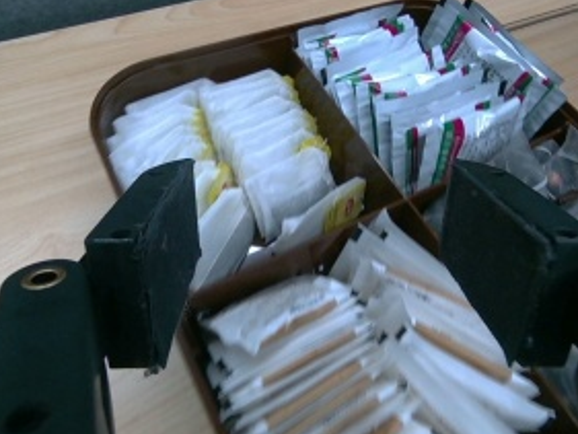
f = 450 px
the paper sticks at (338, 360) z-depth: 0.178 m
